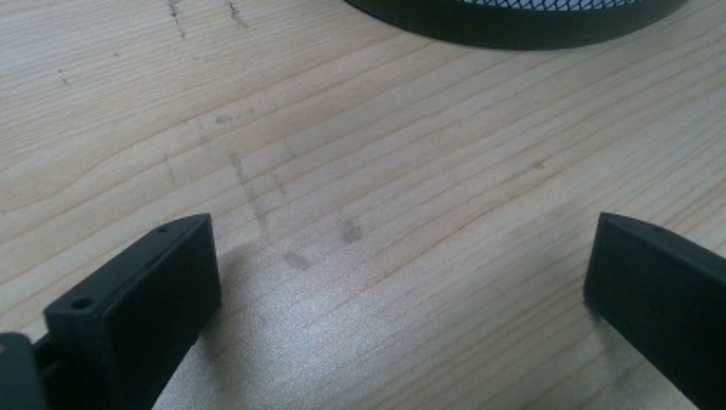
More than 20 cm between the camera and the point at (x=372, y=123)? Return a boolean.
False
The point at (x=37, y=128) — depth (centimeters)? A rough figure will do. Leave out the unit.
13
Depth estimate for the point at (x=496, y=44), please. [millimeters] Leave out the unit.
142
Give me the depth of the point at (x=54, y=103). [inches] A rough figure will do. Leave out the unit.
5
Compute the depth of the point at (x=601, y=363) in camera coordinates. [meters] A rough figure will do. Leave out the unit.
0.10
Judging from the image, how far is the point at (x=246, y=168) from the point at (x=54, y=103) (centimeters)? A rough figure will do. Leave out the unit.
7
